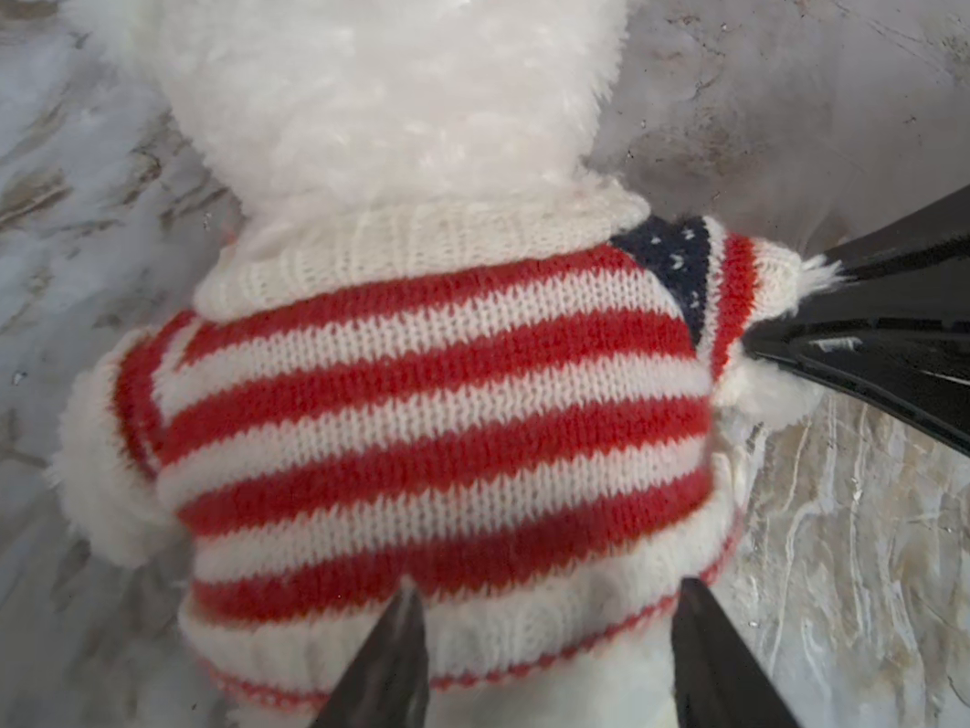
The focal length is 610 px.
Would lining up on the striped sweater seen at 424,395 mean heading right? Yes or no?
no
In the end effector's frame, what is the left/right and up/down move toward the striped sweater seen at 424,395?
left: 2.1 cm / up: 2.0 cm
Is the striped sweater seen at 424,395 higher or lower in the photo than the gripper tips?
higher
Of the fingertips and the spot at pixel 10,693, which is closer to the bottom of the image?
the spot at pixel 10,693
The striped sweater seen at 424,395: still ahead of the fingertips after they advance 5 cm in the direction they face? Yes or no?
no
